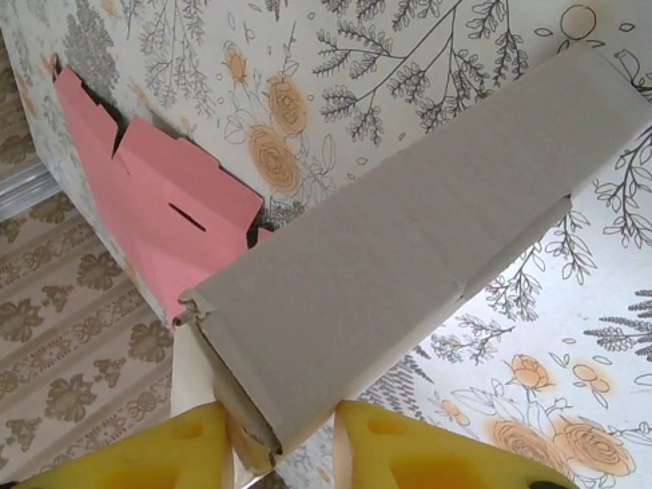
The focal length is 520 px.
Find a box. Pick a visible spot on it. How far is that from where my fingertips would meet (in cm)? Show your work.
Where the fingertips would meet: at (287, 428), depth ≈ 9.3 cm
Box: at (410, 243), depth ≈ 9.7 cm
Forward = object depth − fingertip depth = 9.7 − 9.3 = 0.4 cm
Right of the fingertips ≈ 2.3 cm
Down from the fingertips ≈ -3.3 cm
Distance = √(forward² + right² + down²) = √(0.4² + 2.3² + (-3.3)²) = 4.0 cm
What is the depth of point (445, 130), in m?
0.111
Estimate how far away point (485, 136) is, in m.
0.113
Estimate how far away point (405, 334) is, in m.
0.089
